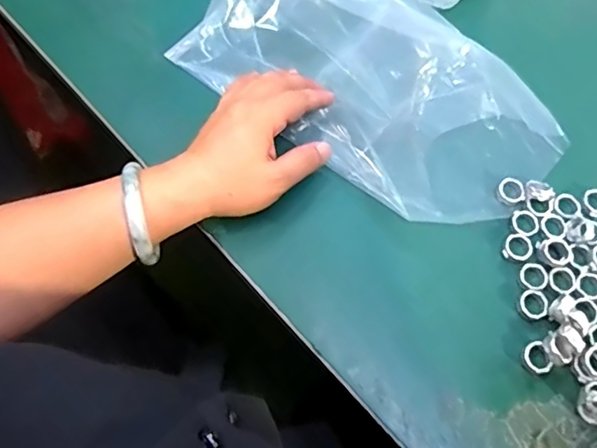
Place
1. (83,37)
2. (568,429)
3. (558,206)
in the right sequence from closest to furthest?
(568,429) < (558,206) < (83,37)

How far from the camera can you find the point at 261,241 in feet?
1.288

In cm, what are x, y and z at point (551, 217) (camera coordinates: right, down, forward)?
(19.2, -0.5, 39.7)

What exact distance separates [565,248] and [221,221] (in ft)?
0.822

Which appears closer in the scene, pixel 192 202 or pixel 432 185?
pixel 192 202

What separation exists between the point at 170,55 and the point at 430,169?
0.230 m

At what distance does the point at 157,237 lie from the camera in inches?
14.49

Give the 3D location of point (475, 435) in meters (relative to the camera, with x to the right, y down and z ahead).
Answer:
(0.114, 0.134, 0.346)

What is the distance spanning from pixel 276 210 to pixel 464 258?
14.2 centimetres

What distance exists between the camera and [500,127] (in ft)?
1.437

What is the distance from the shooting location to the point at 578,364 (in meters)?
0.357

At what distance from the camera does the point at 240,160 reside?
1.174 feet

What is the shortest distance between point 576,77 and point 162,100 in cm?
36.5

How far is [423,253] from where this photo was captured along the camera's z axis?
1.274ft

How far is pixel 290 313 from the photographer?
373mm

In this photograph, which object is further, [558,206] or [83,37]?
[83,37]

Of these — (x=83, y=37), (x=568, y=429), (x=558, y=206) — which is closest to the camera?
(x=568, y=429)

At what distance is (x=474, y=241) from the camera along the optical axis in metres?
0.391

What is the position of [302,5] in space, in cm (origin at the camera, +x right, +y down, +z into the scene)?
(0.4, -17.3, 42.1)

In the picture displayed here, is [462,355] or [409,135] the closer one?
[462,355]

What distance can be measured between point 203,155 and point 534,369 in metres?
0.263

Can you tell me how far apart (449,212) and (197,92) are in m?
0.225

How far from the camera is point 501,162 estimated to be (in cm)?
42.1
